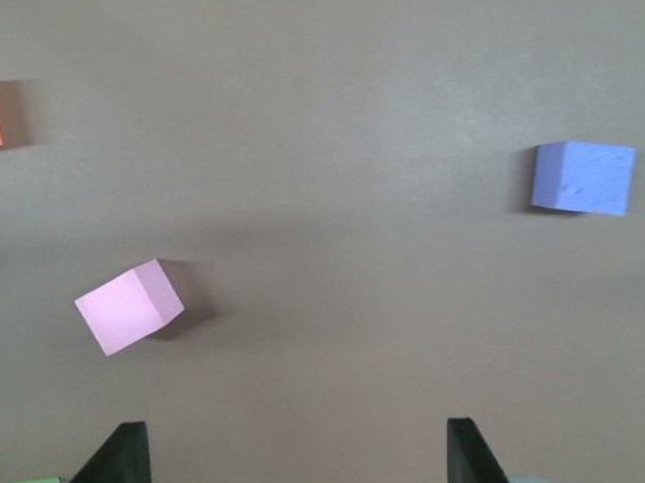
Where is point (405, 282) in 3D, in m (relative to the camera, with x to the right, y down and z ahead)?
(0.083, 0.041, 0.506)

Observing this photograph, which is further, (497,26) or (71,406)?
(71,406)

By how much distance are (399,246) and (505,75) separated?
0.192 metres

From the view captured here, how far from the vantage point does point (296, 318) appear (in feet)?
1.691

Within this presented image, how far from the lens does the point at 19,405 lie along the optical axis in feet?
1.764

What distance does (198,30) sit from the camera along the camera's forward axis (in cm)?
48.3

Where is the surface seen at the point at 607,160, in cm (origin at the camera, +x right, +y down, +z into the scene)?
(24.3, -6.9, 42.4)

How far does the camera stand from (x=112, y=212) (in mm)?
508

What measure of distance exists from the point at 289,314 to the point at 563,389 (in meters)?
0.292

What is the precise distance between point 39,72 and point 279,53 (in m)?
0.233

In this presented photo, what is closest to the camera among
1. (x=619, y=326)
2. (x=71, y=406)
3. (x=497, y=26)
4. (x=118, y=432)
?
(x=118, y=432)

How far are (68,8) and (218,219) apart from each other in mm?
244

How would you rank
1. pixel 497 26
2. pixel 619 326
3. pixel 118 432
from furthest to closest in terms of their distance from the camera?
pixel 619 326
pixel 497 26
pixel 118 432

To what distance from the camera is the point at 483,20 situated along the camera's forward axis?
1.546 ft

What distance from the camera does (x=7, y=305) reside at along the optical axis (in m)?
0.524

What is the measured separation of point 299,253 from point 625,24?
0.379 m

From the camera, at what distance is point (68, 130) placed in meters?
0.499

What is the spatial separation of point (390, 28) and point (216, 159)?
207mm

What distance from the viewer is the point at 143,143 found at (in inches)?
19.62

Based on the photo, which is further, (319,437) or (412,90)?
(319,437)

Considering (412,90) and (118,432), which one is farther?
(412,90)

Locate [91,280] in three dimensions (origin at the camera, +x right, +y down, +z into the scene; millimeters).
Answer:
(-234, 40, 517)

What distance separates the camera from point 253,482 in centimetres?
54.0
